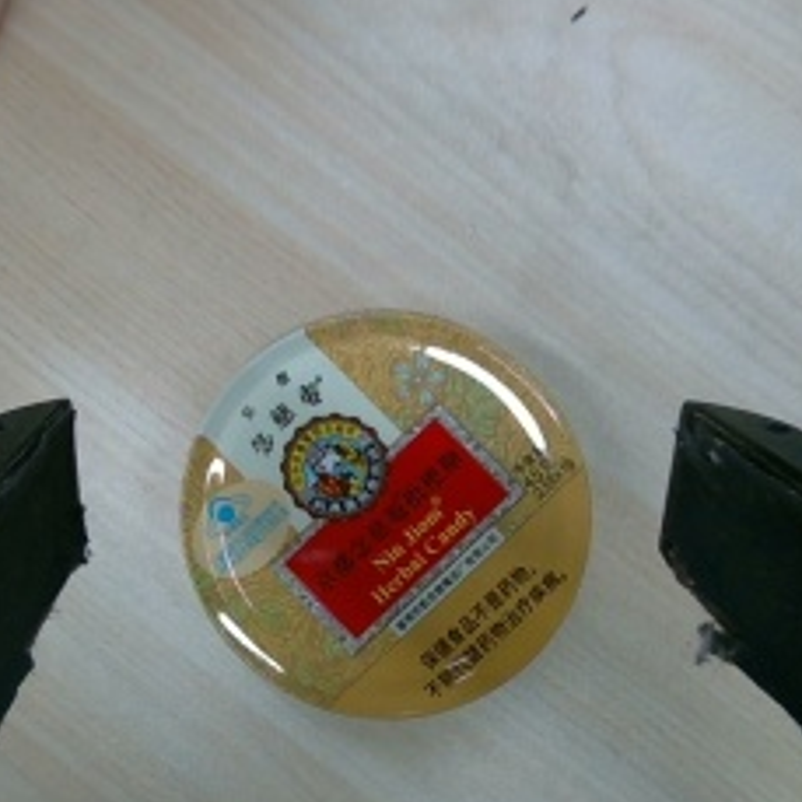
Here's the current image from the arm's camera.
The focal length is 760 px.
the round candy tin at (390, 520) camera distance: 0.128 metres
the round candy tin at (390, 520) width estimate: 0.067 metres
